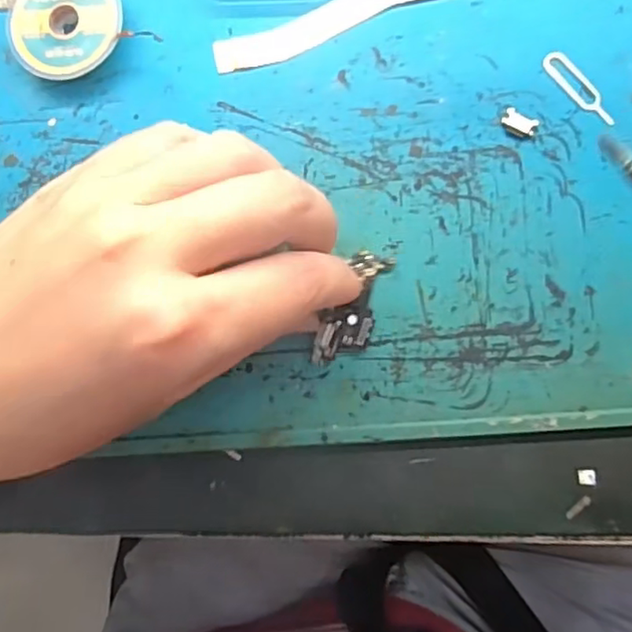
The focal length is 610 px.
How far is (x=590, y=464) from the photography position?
0.228 meters

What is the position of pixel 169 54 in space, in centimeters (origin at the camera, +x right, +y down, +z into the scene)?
(-5.8, -10.3, 22.5)

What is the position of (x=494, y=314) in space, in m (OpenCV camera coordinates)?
(0.061, -0.002, 0.227)

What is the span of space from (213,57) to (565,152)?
0.438ft

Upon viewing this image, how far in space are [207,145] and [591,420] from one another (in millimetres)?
157

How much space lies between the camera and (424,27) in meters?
0.228

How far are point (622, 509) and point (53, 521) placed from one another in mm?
199

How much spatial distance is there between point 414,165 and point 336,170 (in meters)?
0.029

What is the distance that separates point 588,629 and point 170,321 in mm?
440

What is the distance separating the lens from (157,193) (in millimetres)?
160

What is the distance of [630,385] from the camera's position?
0.226 metres

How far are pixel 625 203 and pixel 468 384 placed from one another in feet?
0.275

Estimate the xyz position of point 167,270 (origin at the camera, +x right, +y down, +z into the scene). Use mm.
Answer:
(-38, -12, 149)

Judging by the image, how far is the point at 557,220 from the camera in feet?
0.745

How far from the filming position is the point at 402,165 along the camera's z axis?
227 millimetres

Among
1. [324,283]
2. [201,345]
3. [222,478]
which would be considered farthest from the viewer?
[222,478]

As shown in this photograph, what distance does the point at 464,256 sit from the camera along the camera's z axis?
0.745 feet

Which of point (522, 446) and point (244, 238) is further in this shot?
point (522, 446)

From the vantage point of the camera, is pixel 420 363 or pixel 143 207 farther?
pixel 420 363

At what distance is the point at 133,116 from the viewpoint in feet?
0.734

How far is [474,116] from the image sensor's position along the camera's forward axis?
8.97 inches

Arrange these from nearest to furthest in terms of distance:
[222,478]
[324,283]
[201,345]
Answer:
[201,345] < [324,283] < [222,478]

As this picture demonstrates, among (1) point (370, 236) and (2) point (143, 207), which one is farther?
(1) point (370, 236)
